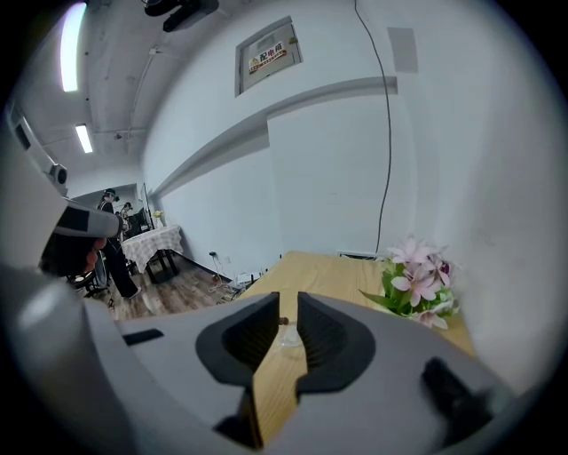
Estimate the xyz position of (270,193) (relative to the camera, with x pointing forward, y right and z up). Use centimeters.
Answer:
(88.9, -10.8, 22.4)

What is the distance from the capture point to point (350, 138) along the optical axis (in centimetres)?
49.0

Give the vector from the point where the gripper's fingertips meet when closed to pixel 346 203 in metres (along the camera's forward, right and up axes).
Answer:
(0.478, 0.286, 0.160)

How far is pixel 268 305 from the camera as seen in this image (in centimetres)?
8.4

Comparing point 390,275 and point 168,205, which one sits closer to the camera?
point 390,275

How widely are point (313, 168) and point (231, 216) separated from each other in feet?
2.840

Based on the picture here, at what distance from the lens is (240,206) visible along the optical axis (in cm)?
107.1

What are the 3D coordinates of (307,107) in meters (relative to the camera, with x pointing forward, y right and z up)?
(0.524, 0.104, 0.576)

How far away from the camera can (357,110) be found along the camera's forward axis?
43.3 cm

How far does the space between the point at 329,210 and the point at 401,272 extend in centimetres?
47.4

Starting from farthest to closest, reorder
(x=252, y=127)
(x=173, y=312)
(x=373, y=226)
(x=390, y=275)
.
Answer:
(x=173, y=312), (x=252, y=127), (x=373, y=226), (x=390, y=275)

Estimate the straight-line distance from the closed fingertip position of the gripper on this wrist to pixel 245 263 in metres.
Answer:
1.268

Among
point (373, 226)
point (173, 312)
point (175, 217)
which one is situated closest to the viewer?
point (373, 226)

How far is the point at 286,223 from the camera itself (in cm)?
77.8

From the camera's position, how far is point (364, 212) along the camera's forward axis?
55.8 centimetres

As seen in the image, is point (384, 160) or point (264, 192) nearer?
point (384, 160)

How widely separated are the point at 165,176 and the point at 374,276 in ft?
8.313

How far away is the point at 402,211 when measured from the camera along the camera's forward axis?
0.470m

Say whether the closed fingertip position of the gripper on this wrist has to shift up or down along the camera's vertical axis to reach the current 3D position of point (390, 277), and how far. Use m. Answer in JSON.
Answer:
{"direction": "down", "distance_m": 0.054}

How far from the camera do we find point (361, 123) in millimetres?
445

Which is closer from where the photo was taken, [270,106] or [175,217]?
[270,106]

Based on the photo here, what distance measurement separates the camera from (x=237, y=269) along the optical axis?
54.48 inches

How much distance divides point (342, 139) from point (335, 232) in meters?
0.437

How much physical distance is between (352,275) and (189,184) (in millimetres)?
1903

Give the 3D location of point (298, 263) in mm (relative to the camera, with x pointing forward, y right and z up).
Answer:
(521, 50, -148)

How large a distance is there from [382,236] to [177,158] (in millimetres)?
1977

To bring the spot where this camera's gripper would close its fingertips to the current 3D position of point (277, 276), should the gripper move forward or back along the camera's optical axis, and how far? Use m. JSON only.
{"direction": "forward", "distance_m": 0.342}
